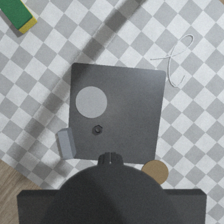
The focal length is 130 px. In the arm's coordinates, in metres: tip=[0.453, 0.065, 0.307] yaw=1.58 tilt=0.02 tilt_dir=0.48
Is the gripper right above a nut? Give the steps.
Nut: pixel (97, 132)
Spot straight below the gripper: (109, 118)
Gap right in the image ≈ -0.035 m
Gap up in the image ≈ -0.042 m
Image right, in the arm's axes = (cos(yaw), sin(yaw)) = (cos(1.58), sin(1.58)) = (-0.009, 1.000)
Image up, in the arm's axes = (-sin(yaw), cos(yaw)) = (-1.000, -0.009)
Move = gap right × image right + gap up × image up = -0.035 × (-0.009, 1.000) + (-0.042) × (-1.000, -0.009) = (0.042, -0.035) m
Goal = tip + move = (0.453, 0.065) + (0.042, -0.035) = (0.495, 0.030) m
Distance to move = √(0.042² + (-0.035)²) = 0.055 m
Lined up (within 0.02 m)? 0.055 ≥ 0.02, so no
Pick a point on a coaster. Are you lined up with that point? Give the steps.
Coaster: pixel (91, 101)
Spot straight below the gripper: (109, 118)
Gap right in the image ≈ -0.054 m
Gap up in the image ≈ 0.053 m
Image right, in the arm's axes = (cos(yaw), sin(yaw)) = (cos(1.58), sin(1.58)) = (-0.009, 1.000)
Image up, in the arm's axes = (-sin(yaw), cos(yaw)) = (-1.000, -0.009)
Move = gap right × image right + gap up × image up = -0.054 × (-0.009, 1.000) + 0.053 × (-1.000, -0.009) = (-0.053, -0.054) m
Goal = tip + move = (0.453, 0.065) + (-0.053, -0.054) = (0.400, 0.011) m
Distance to move = √((-0.053)² + (-0.054)²) = 0.076 m
Lined up (within 0.02 m)? 0.076 ≥ 0.02, so no
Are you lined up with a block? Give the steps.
Block: pixel (66, 143)
Spot straight below the gripper: (109, 118)
Gap right in the image ≈ -0.123 m
Gap up in the image ≈ -0.063 m
Image right, in the arm's axes = (cos(yaw), sin(yaw)) = (cos(1.58), sin(1.58)) = (-0.009, 1.000)
Image up, in the arm's axes = (-sin(yaw), cos(yaw)) = (-1.000, -0.009)
Move = gap right × image right + gap up × image up = -0.123 × (-0.009, 1.000) + (-0.063) × (-1.000, -0.009) = (0.064, -0.122) m
Goal = tip + move = (0.453, 0.065) + (0.064, -0.122) = (0.517, -0.057) m
Distance to move = √(0.064² + (-0.122)²) = 0.138 m
Lined up (within 0.02 m)? 0.138 ≥ 0.02, so no
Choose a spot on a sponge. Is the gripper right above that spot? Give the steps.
Sponge: pixel (16, 11)
Spot straight below the gripper: (109, 118)
Gap right in the image ≈ -0.242 m
Gap up in the image ≈ 0.294 m
Image right, in the arm's axes = (cos(yaw), sin(yaw)) = (cos(1.58), sin(1.58)) = (-0.009, 1.000)
Image up, in the arm's axes = (-sin(yaw), cos(yaw)) = (-1.000, -0.009)
Move = gap right × image right + gap up × image up = -0.242 × (-0.009, 1.000) + 0.294 × (-1.000, -0.009) = (-0.292, -0.245) m
Goal = tip + move = (0.453, 0.065) + (-0.292, -0.245) = (0.161, -0.180) m
Distance to move = √((-0.292)² + (-0.245)²) = 0.381 m
Lined up (within 0.02 m)? 0.381 ≥ 0.02, so no
